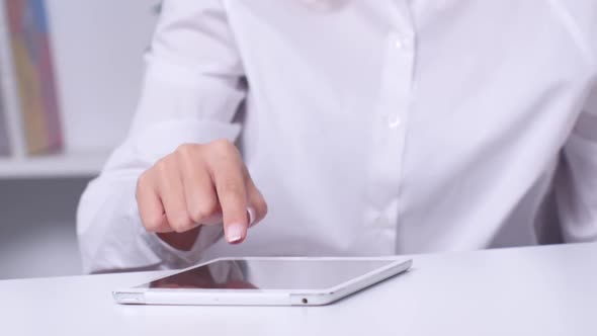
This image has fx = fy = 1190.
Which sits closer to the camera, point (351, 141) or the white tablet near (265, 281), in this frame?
the white tablet near (265, 281)
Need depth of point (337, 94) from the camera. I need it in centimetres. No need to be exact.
Approximately 116 cm.
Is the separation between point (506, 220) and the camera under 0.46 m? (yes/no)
No.
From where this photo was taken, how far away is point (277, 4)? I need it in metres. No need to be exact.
Somewhere near 1.16 m.
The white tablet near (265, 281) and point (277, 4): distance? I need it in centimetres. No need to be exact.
I get 45 cm.
